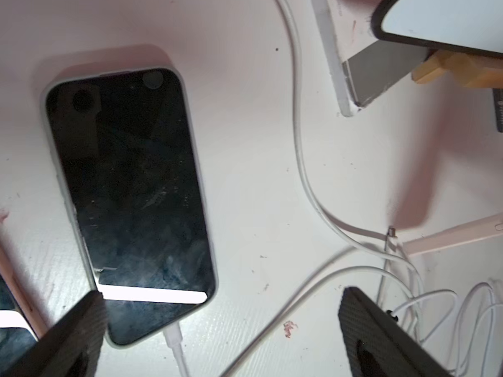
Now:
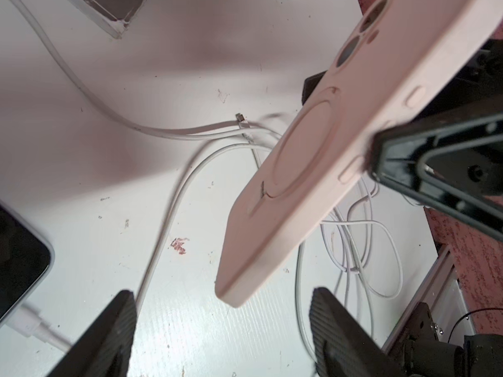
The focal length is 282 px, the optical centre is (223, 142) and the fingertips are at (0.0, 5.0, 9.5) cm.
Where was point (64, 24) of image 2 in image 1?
[314, 85]
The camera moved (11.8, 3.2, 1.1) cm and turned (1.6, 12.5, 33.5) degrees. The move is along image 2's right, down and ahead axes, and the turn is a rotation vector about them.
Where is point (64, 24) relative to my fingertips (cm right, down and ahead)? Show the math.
Same point in image 1: (314, 85)
Lens distortion: small
Corrected for the turn = (314, 85) rotated by (-1.6, -12.5, -33.5) degrees = (211, 72)
Disparity in x = 211 - 64 = 147 px
Pixels from centre = 211 - 223 = -12 px
Depth = (focal length × move right - pixels from centre × move ahead) / disparity = (282 × 11.8 - (-12) × 1.1) / 147 = (3327.6 - (-13.2)) / 147 = 3340.8 / 147 = 22.7 cm
Right of the camera ≈ -12.8 cm
Down from the camera ≈ -8.9 cm
From the fingertips = (right, down, depth) - fingertips = (-12.8, -8.9, 22.7) - (0.0, 5.0, 9.5) = (-12.8, -13.9, 13.2) cm
Between the fingers? no
